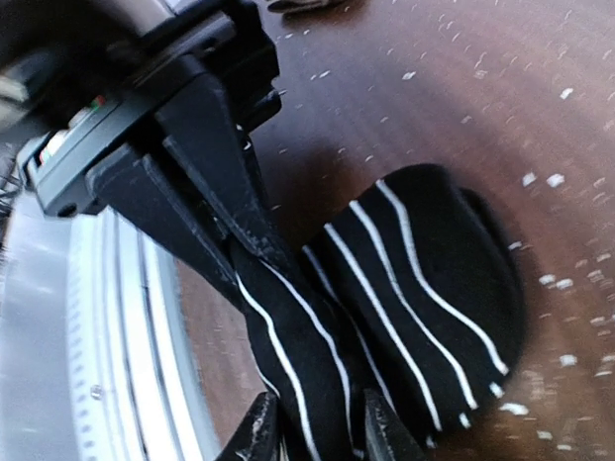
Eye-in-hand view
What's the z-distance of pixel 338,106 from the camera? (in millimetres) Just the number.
157

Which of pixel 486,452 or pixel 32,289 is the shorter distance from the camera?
pixel 486,452

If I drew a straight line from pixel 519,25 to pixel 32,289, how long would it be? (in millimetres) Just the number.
511

